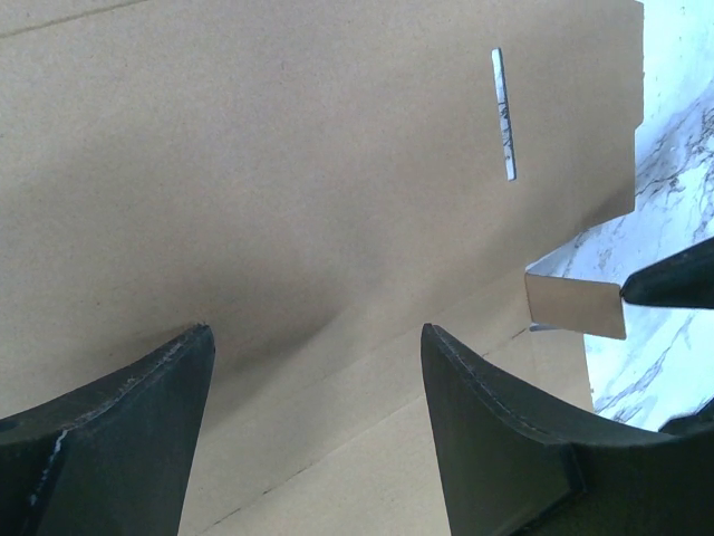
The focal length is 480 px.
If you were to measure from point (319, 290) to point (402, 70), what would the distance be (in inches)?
3.04

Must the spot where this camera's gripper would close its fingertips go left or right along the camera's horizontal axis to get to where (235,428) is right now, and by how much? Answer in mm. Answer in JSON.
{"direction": "left", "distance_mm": 29}

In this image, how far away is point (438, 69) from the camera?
164 millimetres

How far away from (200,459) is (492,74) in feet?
0.556

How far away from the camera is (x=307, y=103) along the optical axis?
0.146 m

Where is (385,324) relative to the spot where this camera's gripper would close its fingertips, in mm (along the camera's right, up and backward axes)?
(24, -1, -36)

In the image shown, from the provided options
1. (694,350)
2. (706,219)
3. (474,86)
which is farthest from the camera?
(694,350)

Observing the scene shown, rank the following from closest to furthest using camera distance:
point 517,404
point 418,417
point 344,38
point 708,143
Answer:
point 517,404
point 344,38
point 418,417
point 708,143

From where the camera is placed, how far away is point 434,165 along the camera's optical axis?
17.4 centimetres

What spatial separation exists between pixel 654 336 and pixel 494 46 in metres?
0.205

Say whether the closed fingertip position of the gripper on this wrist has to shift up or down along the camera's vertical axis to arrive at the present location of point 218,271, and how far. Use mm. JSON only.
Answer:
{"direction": "up", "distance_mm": 19}

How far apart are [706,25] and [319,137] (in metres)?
0.201

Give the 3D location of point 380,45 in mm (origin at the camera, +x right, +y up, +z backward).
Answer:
(7, 70, -152)

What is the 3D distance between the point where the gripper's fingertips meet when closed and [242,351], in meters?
0.027

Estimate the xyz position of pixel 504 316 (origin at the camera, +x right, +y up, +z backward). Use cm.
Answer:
(6.5, -2.1, -21.5)

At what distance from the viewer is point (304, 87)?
144 millimetres

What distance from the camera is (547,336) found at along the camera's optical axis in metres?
0.234

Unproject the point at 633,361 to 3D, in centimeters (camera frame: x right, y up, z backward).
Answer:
(15.9, -5.4, -28.2)

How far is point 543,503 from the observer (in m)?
0.063

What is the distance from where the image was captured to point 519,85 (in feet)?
0.601

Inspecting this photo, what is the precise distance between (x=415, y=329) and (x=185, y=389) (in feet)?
0.324

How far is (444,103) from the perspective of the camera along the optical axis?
169 mm

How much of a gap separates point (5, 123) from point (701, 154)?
0.300 m

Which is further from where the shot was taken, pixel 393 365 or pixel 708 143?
pixel 708 143

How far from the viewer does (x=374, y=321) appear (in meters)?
0.181

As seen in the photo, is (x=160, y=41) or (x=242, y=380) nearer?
(x=160, y=41)

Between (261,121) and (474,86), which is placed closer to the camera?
(261,121)
